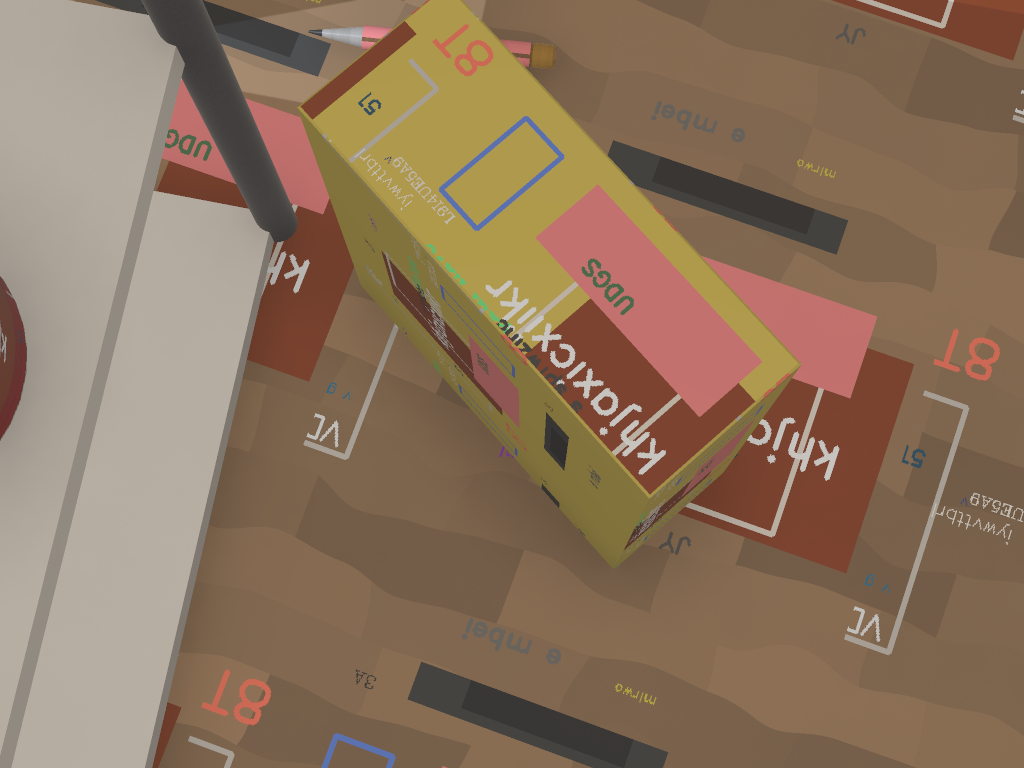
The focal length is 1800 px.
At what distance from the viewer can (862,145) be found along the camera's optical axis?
76.0cm

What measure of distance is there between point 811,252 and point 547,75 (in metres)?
0.135

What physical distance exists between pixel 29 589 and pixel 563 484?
0.217 m

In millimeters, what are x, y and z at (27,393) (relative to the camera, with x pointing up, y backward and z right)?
(-3, -522, -140)

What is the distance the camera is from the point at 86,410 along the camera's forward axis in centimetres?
52.2

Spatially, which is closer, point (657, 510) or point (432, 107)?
point (432, 107)

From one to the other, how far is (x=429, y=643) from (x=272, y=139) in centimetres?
22.2

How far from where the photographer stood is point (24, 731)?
701mm

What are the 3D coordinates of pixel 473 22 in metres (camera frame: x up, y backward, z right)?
(0.109, -0.543, -0.012)

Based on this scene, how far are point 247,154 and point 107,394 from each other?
137 mm

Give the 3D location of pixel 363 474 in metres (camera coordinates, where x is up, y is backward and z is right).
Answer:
(-0.037, -0.734, -0.061)

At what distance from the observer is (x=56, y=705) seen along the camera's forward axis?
703 mm

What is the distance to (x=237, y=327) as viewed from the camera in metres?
0.732

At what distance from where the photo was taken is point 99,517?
0.717m

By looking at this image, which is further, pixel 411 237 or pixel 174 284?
pixel 174 284

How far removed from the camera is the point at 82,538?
715mm

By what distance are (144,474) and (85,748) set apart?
0.358 ft

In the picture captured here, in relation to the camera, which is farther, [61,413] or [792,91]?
[792,91]

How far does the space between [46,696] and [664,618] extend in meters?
0.245

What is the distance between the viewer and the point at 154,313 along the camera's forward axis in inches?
28.87

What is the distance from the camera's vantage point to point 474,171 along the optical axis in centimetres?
53.4

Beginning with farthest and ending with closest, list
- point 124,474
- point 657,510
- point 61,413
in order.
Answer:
point 124,474, point 657,510, point 61,413

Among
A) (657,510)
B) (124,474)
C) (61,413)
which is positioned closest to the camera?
(61,413)
